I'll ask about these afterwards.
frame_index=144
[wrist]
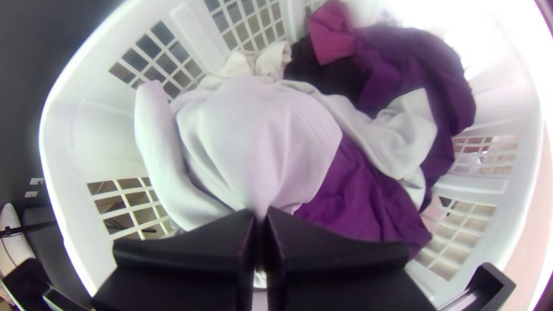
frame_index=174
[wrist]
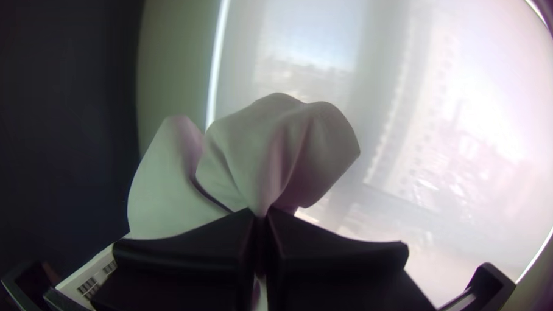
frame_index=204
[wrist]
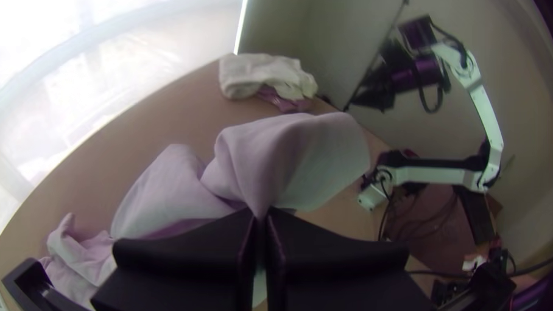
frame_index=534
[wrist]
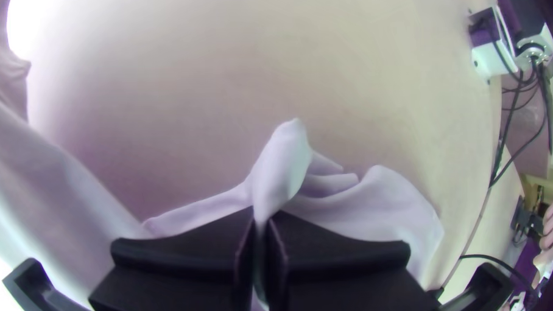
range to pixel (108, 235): 12.9 cm.
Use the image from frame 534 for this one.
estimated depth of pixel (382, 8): 13.1 cm.
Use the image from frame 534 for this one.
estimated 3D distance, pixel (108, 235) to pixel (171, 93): 13.5 cm.
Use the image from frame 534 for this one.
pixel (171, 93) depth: 12.4 cm.
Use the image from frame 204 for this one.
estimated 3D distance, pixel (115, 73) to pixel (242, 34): 75.1 cm.
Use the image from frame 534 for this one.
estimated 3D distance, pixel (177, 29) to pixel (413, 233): 24.9 cm.
